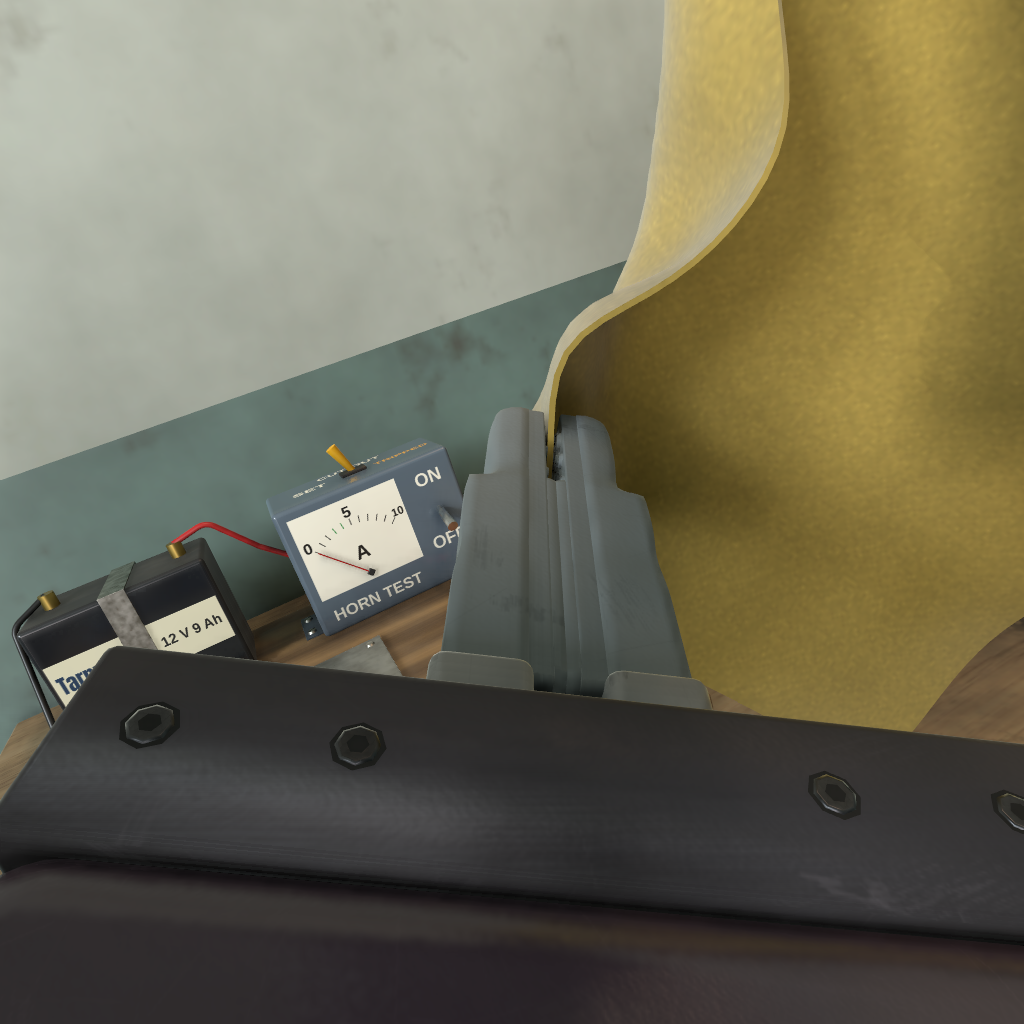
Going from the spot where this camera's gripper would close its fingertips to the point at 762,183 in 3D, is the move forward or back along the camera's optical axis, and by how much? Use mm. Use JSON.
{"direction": "back", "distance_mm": 21}

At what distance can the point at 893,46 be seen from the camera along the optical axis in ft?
0.55

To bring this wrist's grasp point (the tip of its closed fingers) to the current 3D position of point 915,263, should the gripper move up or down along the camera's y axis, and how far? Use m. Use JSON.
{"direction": "up", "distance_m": 0.058}

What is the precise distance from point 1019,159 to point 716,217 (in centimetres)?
8.3

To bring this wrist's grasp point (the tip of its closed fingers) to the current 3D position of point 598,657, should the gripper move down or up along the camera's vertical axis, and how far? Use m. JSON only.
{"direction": "down", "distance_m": 0.028}

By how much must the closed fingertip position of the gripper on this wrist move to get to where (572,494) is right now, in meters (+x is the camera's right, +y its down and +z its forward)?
(0.004, 0.007, -0.034)

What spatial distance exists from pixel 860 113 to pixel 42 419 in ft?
2.27

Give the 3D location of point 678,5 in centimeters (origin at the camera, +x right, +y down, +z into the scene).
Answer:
(3.6, -10.9, 14.8)

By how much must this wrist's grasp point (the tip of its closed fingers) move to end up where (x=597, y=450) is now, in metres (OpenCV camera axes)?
(0.010, -0.002, -0.021)

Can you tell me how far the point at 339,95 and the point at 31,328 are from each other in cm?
36.2

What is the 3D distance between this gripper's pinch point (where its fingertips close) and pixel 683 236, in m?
0.07

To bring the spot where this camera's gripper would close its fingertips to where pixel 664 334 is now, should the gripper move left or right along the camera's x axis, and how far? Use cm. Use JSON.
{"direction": "right", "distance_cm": 4.0}

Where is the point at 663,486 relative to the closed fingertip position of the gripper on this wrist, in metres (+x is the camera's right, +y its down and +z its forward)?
(0.042, 0.002, 0.067)

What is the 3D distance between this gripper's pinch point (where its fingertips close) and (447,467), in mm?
465

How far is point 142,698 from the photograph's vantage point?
0.200ft

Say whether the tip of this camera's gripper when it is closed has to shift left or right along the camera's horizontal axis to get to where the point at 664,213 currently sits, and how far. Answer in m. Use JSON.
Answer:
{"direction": "right", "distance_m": 0.032}

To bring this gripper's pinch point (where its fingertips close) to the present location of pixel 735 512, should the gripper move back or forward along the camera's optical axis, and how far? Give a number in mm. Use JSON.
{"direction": "forward", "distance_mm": 69}

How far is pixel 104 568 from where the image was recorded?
0.68m

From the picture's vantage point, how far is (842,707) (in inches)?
9.25

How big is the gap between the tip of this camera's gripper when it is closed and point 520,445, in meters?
0.02
